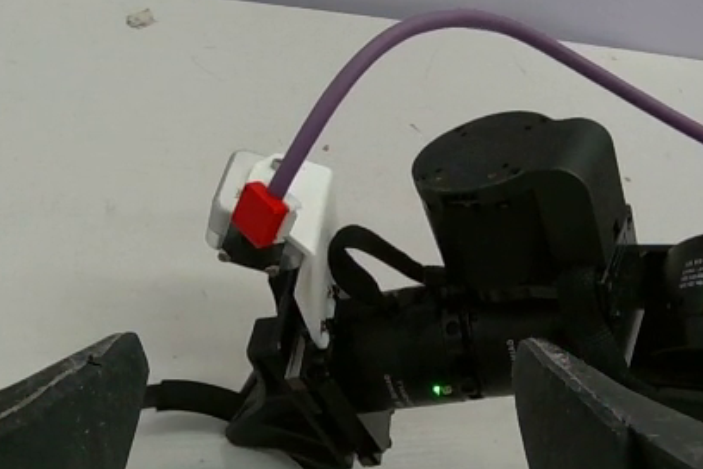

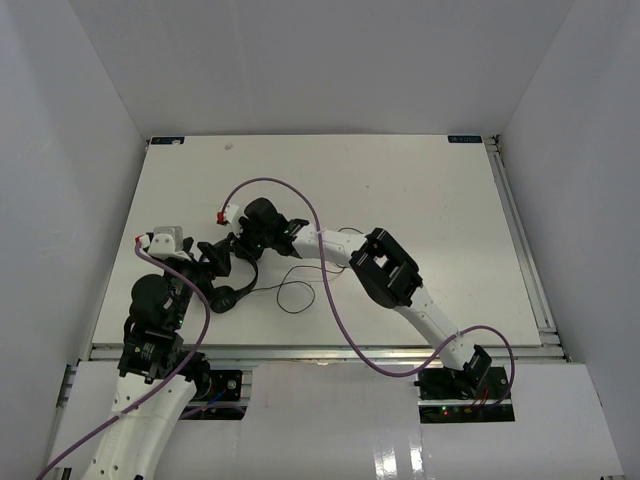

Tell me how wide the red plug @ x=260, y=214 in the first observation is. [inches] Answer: 0.8
